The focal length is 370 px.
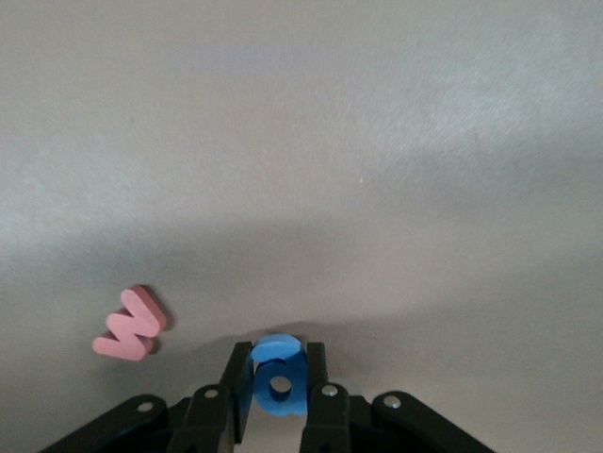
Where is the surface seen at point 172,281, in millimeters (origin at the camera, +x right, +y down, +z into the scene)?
(-63, 26, 175)

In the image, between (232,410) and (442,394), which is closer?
(232,410)

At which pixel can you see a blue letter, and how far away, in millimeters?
(281, 385), 167 millimeters

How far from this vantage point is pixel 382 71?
161 millimetres

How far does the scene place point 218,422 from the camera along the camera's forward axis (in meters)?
0.10

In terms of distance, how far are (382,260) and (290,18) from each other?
0.12 meters

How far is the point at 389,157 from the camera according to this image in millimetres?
164

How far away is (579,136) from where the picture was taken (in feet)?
0.52

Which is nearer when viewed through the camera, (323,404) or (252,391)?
(323,404)

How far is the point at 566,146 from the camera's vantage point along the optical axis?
6.32 inches

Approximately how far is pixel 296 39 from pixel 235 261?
104 mm

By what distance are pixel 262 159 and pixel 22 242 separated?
125 mm

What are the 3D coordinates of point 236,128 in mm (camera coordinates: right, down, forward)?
(-30, -45, 166)

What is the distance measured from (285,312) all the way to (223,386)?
5.7cm

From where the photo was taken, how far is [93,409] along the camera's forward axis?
0.18 m

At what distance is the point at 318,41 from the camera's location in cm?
16.1

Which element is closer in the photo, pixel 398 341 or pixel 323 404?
pixel 323 404

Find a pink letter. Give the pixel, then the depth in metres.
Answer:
[132,323], 0.170 metres

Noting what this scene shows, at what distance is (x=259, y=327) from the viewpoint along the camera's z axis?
17.5 cm
